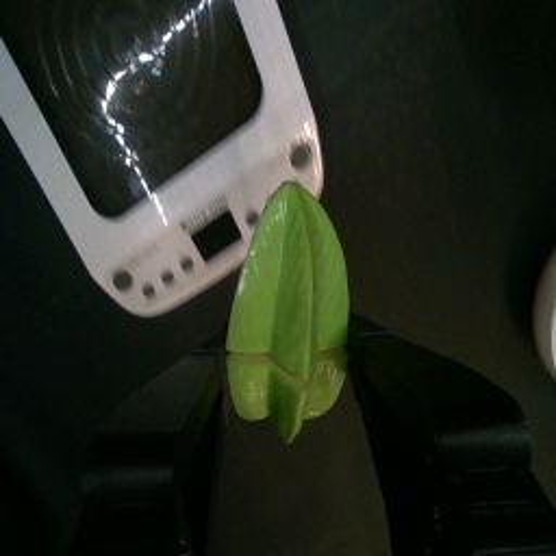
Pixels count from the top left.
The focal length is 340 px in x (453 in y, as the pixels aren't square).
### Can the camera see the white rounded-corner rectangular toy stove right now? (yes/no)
Yes

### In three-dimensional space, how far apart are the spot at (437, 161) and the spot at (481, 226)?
5.1 cm

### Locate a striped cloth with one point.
Not in view

